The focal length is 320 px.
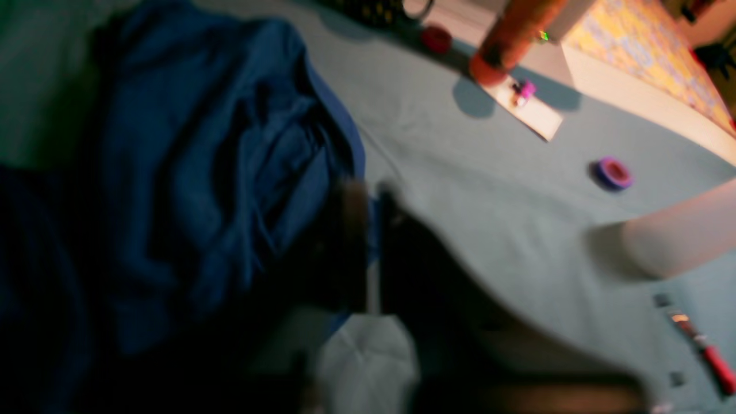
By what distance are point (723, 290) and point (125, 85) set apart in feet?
2.58

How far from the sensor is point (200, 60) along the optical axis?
317 millimetres

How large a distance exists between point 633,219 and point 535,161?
141 millimetres

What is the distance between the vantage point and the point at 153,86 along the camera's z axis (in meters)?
0.28

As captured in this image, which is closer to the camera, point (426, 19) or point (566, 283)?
point (566, 283)

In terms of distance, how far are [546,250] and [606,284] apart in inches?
3.50

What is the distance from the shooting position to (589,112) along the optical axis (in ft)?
1.81

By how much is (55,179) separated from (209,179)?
11.0cm

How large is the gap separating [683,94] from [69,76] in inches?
45.27

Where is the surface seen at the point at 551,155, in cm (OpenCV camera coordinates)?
(26.6, -7.6, 45.9)

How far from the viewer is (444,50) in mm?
503

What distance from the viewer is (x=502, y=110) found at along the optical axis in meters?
0.48

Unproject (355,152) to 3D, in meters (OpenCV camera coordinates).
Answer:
(-0.015, -0.059, 0.337)

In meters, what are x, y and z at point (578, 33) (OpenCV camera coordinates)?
(0.477, -0.395, 0.709)

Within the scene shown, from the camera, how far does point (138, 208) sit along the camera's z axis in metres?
0.24

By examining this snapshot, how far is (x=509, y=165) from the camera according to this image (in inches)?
16.52

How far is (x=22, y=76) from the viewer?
0.890ft

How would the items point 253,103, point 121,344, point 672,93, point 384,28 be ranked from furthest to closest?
point 672,93
point 384,28
point 253,103
point 121,344

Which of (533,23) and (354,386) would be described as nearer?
(354,386)

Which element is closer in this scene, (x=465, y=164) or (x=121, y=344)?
(x=121, y=344)

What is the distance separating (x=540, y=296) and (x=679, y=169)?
1.548ft

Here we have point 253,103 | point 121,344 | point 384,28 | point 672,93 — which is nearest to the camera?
point 121,344

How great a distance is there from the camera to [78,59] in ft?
0.98
